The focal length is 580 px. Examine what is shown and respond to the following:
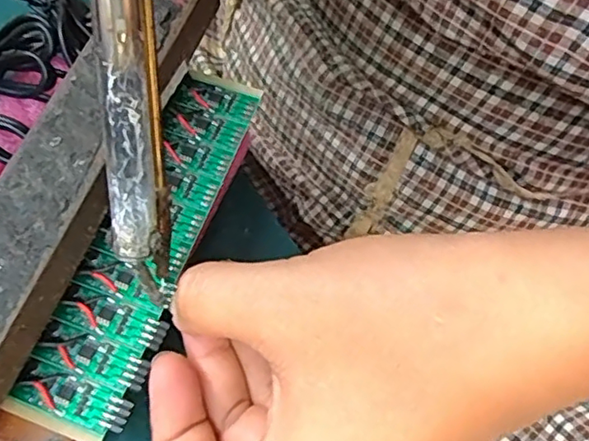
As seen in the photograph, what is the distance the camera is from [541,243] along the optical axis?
0.139 metres

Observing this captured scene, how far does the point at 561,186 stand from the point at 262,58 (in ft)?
0.542

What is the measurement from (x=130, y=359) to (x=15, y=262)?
0.047 m

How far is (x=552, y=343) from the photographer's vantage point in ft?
0.437

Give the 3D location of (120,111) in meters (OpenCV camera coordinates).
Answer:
(-0.047, -0.029, 0.154)

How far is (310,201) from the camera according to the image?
1.109ft

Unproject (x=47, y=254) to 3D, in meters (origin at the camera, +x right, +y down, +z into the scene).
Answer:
(-0.075, 0.010, 0.173)

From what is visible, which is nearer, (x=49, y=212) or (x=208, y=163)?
(x=49, y=212)

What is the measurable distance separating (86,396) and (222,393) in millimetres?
42

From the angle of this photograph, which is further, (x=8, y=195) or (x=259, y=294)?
(x=8, y=195)

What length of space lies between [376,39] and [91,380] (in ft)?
0.628

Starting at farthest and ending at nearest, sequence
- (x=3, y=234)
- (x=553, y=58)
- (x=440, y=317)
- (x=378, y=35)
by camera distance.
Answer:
(x=378, y=35) → (x=553, y=58) → (x=3, y=234) → (x=440, y=317)

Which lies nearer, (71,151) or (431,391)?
(431,391)

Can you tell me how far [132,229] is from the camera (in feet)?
0.547

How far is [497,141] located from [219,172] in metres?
0.135

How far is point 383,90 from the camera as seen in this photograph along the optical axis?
280 millimetres

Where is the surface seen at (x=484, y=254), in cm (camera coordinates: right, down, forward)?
(4.4, 0.8, 13.7)

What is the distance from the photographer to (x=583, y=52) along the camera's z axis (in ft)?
0.623

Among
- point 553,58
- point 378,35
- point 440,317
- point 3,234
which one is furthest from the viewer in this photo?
point 378,35

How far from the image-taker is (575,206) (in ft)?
0.951

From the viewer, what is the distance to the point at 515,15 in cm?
19.1

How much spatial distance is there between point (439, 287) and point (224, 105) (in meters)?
0.129

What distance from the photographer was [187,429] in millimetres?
177
